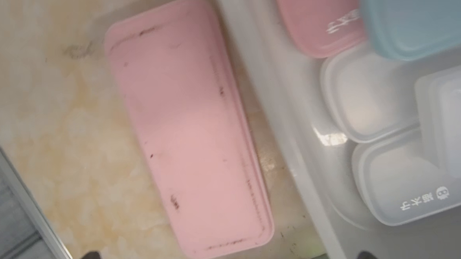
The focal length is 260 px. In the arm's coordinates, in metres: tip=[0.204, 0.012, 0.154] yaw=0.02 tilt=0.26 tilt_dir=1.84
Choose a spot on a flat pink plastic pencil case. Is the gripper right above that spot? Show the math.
Flat pink plastic pencil case: at (190, 130)
Where the gripper would land: (229, 141)
Error right in the picture ≈ -0.032 m
Error up in the picture ≈ 0.009 m
Picture right, in the arm's axes = (cos(yaw), sin(yaw)) = (cos(0.02), sin(0.02)) = (1.000, 0.020)
Picture up, in the arm's axes = (-sin(yaw), cos(yaw)) = (-0.020, 1.000)
Move = error right × picture right + error up × picture up = -0.032 × (1.000, 0.020) + 0.009 × (-0.020, 1.000) = (-0.032, 0.008) m
Target = tip + move = (0.204, 0.012) + (-0.032, 0.008) = (0.172, 0.020) m
Length of the move = √((-0.032)² + 0.008²) = 0.033 m
Lined up (within 0.02 m)? 0.033 ≥ 0.02, so no
